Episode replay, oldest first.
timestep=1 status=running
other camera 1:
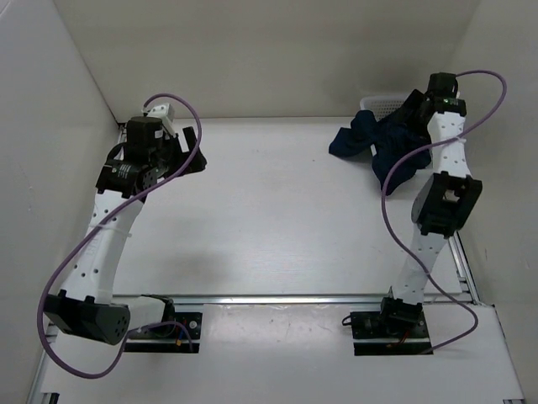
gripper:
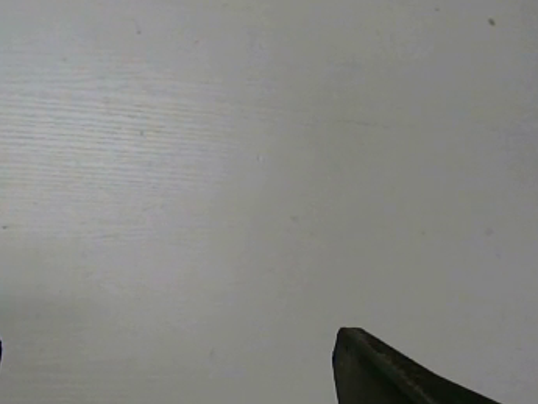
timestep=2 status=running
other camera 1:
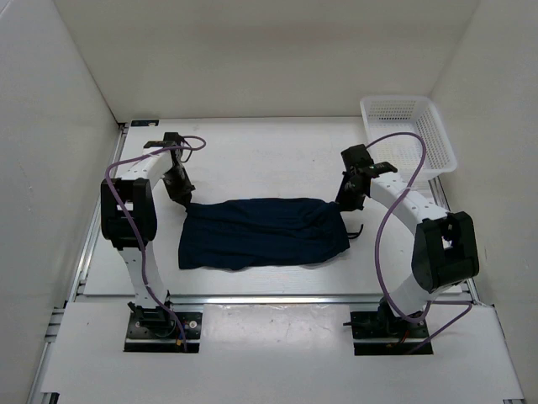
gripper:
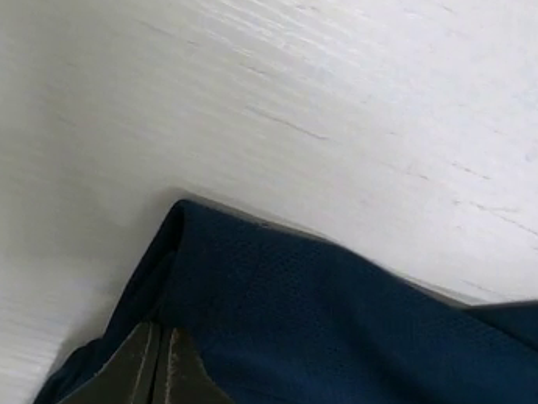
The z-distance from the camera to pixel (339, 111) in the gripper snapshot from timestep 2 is 5.7 in.
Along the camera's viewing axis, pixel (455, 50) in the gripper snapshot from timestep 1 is 21.7 in out.
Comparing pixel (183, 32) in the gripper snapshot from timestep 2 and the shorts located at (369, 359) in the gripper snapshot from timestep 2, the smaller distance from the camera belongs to pixel (183, 32) in the gripper snapshot from timestep 2.
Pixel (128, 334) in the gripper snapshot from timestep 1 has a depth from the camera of 16.2 in.
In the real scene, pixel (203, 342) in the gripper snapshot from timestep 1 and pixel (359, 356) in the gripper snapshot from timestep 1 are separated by 12.5 in, point to point.
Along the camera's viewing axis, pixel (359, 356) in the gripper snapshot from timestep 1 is 5.1 in out.
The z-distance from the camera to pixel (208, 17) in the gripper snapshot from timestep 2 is 5.1 in.
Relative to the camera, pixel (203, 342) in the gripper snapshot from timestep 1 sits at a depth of 17.0 in.
